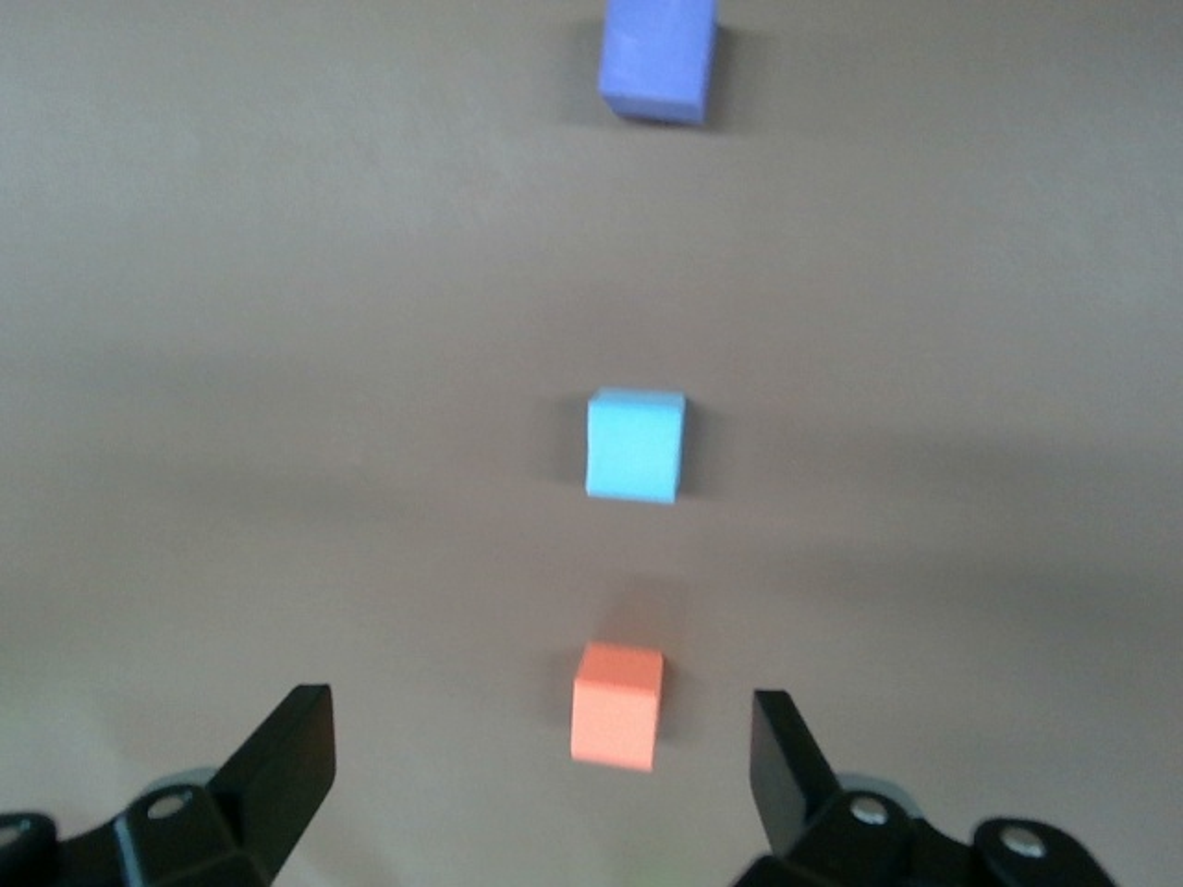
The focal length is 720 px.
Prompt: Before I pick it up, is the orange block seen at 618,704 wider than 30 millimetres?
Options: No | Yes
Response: Yes

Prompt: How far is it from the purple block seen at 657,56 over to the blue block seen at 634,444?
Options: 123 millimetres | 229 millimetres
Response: 229 millimetres

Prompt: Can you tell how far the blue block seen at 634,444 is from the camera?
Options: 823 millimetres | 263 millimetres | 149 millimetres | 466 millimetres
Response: 466 millimetres

